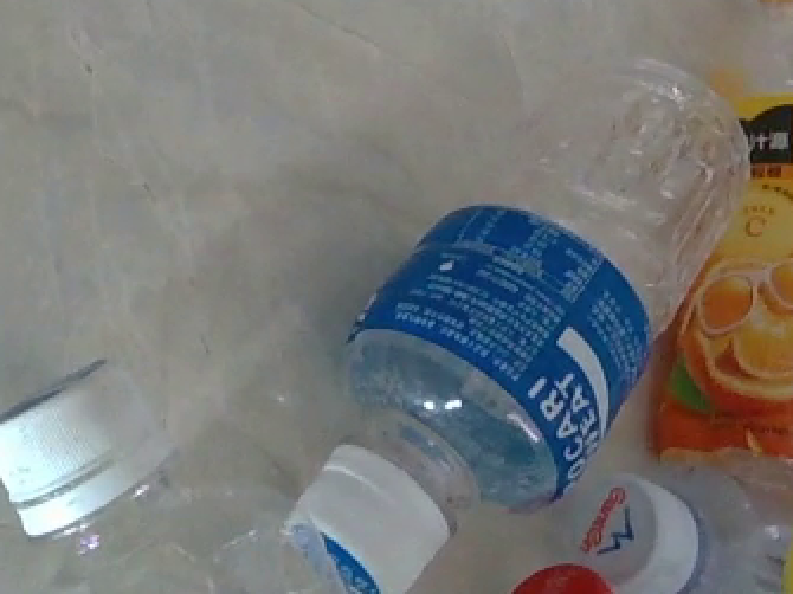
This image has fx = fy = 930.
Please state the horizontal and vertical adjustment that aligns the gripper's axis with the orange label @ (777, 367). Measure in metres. It's 0.139 metres to the right and 0.096 metres down in the gripper's frame.
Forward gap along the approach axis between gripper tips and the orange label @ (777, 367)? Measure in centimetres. Estimated 15.8 centimetres.
